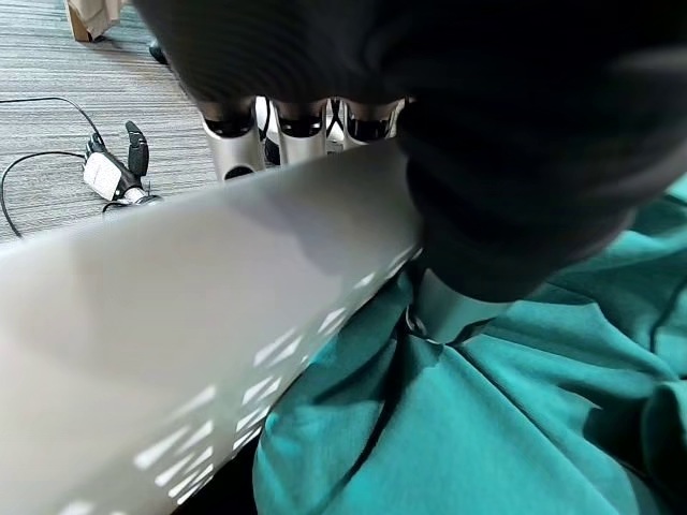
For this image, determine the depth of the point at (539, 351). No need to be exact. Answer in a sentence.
From where the picture was taken, the point at (539, 351) is about 4 in away.
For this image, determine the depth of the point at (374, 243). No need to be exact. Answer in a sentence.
From where the picture was taken, the point at (374, 243) is about 3 in away.
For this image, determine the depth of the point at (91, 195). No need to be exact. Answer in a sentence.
From where the picture was taken, the point at (91, 195) is about 27 in away.
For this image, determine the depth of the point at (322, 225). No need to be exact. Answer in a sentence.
From where the picture was taken, the point at (322, 225) is about 3 in away.
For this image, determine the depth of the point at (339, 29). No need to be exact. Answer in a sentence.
From where the picture was taken, the point at (339, 29) is about 2 in away.
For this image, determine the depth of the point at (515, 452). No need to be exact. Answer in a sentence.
From where the picture was taken, the point at (515, 452) is about 4 in away.
